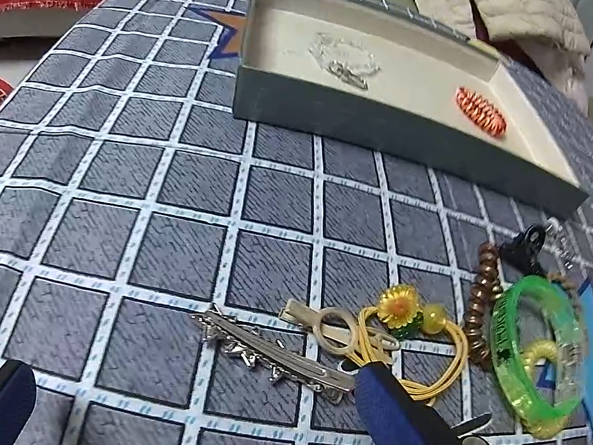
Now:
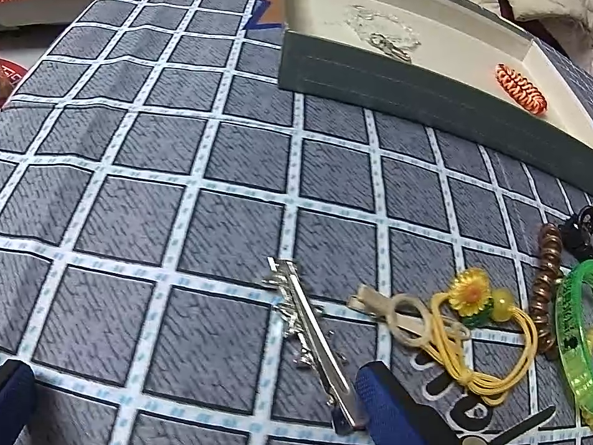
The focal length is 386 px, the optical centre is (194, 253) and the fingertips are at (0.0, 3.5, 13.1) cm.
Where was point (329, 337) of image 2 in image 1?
[262, 344]
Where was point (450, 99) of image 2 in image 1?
[400, 125]
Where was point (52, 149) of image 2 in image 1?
[25, 173]
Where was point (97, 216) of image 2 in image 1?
[62, 234]
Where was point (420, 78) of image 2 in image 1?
[370, 107]
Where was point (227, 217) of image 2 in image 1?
[174, 237]
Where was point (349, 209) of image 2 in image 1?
[287, 231]
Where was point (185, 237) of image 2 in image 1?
[137, 254]
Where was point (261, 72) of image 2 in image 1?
[219, 102]
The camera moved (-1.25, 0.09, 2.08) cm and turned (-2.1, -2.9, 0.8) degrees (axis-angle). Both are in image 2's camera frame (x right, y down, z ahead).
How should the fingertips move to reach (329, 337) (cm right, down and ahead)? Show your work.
In image 1: (262, 344)
Lens distortion: too large to triangulate
Depth ≈ 12.1 cm
Right of the camera ≈ 4.5 cm
Down from the camera ≈ 2.8 cm
Offset = (right, down, depth) - fingertips = (4.5, 2.8, 12.1) - (0.0, 3.5, 13.1) = (4.5, -0.7, -1.0) cm
If I closed now, would that point be between the fingertips? maybe
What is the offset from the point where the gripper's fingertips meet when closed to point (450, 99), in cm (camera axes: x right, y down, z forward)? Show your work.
In image 1: (400, 125)
Lens distortion: too large to triangulate
Depth ≈ 16.1 cm
Right of the camera ≈ 13.7 cm
Down from the camera ≈ -8.2 cm
Offset = (right, down, depth) - fingertips = (13.7, -8.2, 16.1) - (0.0, 3.5, 13.1) = (13.7, -11.7, 3.0) cm
If I closed now, would that point be between the fingertips? no
